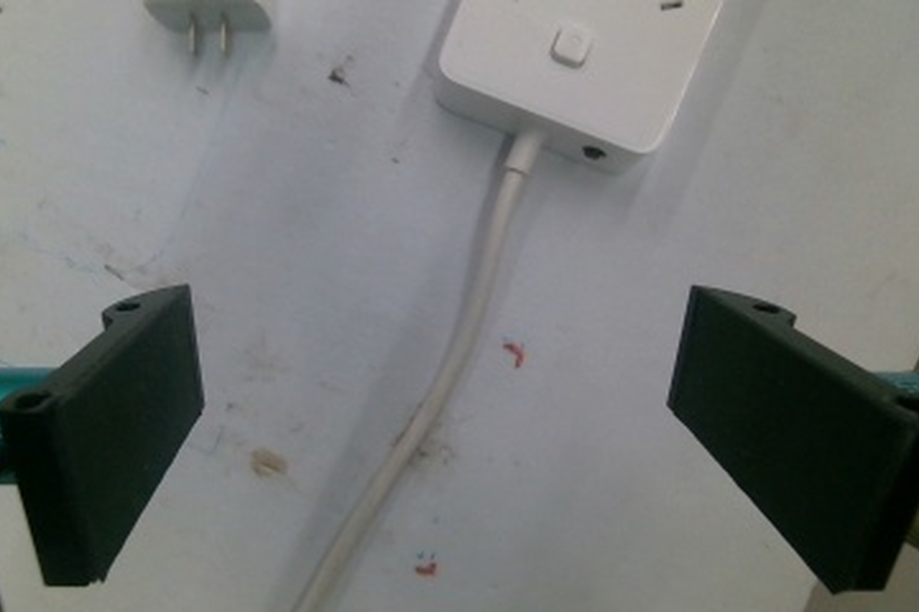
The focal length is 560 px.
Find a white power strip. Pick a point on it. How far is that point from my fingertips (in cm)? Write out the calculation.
Where the fingertips would meet: at (432, 342), depth ≈ 11.4 cm
White power strip: at (570, 70), depth ≈ 19.6 cm
Forward = object depth - fingertip depth = 19.6 - 11.4 = 8.2 cm
Right of the fingertips ≈ 5.6 cm
Down from the fingertips ≈ -9.1 cm
Total distance = √(forward² + right² + down²) = √(8.2² + 5.6² + (-9.1)²) = 13.5 cm
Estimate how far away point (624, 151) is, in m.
0.197
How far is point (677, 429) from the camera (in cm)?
22.1
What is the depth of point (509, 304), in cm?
22.6
